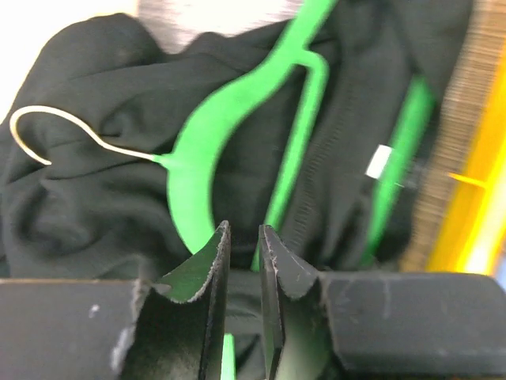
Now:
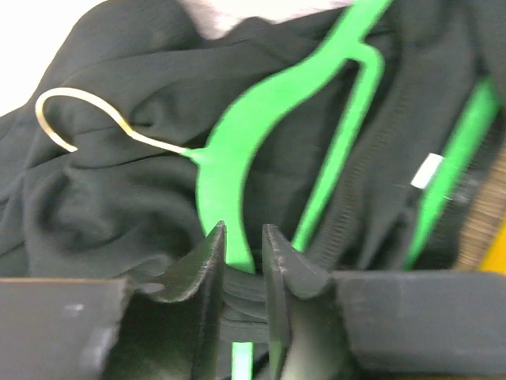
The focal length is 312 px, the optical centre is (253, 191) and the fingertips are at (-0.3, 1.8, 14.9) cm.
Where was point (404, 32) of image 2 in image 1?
[343, 39]
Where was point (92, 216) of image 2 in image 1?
[69, 223]
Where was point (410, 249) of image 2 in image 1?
[369, 234]
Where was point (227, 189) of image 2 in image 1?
[197, 190]
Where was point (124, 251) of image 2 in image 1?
[102, 254]
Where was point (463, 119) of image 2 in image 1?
[404, 112]
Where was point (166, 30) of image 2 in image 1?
[128, 48]
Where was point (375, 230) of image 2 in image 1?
[336, 219]
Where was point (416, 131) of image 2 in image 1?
[364, 126]
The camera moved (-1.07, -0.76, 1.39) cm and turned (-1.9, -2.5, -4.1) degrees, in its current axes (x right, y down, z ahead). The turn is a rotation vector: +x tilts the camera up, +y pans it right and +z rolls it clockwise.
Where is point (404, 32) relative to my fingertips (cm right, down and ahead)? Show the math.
In image 1: (343, 39)
Lens distortion: small
Corrected for the turn = (343, 39) rotated by (1.9, 2.5, 4.1) degrees = (371, 31)
Disparity in x = 371 − 404 = -33 px
Pixels from centre = 371 − 253 = 118 px
Depth = (focal length × move right − pixels from centre × move ahead) ÷ disparity = (312 × (-1.07) − 118 × 1.39) ÷ (-33) = (-333.84 − 164.02) ÷ (-33) = -497.86 ÷ (-33) = 15.1 cm
Right of the camera = (x − centre x) × depth ÷ focal length = (404 − 253) × 15.1 ÷ 312 = 7.3 cm
Down from the camera = (y − centre y) × depth ÷ focal length = (32 − 191) × 15.1 ÷ 312 = -7.7 cm
From the fingertips = (right, down, depth) − fingertips = (7.3, -7.7, 15.1) − (-0.3, 1.8, 14.9) = (7.6, -9.5, 0.2) cm
Would closing now pinch that exact spot? no
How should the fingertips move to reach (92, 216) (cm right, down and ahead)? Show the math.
In image 1: (69, 223)
Lens distortion: small
Corrected for the turn = (69, 223) rotated by (1.9, 2.5, 4.1) degrees = (86, 200)
Disparity in y = 200 − 216 = -16 px
Pixels from centre = 200 − 191 = 9 px
Depth = (focal length × move down − pixels from centre × move ahead) ÷ disparity = (312 × (-0.76) − 9 × 1.39) ÷ (-16) = (-237.12 − 12.51) ÷ (-16) = -249.63 ÷ (-16) = 15.6 cm
Right of the camera ≈ -8.2 cm
Down from the camera ≈ 1.3 cm
From the fingertips = (right, down, depth) − fingertips = (-8.2, 1.3, 15.6) − (-0.3, 1.8, 14.9) = (-7.9, -0.5, 0.7) cm
Would closing now pinch that exact spot? no
